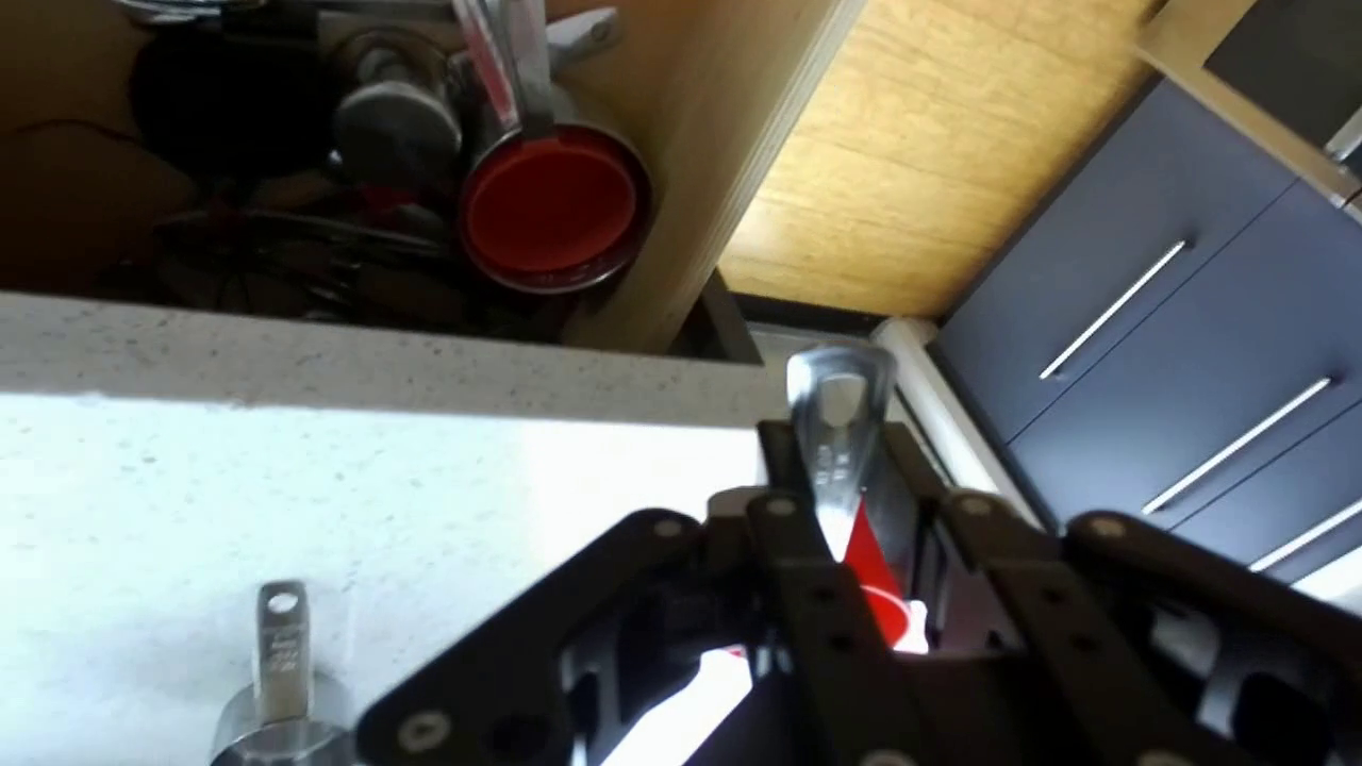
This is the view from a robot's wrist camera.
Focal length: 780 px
### If a function returns true when its first argument is nearer the camera, does `check(the shiny silver handle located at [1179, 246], the metal cup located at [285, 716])` return true? Answer in JSON.
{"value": "no"}

### If the shiny silver handle were mistakenly moved to exactly where the metal cup is, would it shift to the left or right? Answer in JSON.
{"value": "left"}

### For a person facing the camera, which one is on their right, the metal cup or the shiny silver handle? Answer in JSON.
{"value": "the metal cup"}

### A shout from the camera bounces off each object. Which of the metal cup or the shiny silver handle sends its echo back slower? Answer in JSON.
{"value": "the shiny silver handle"}

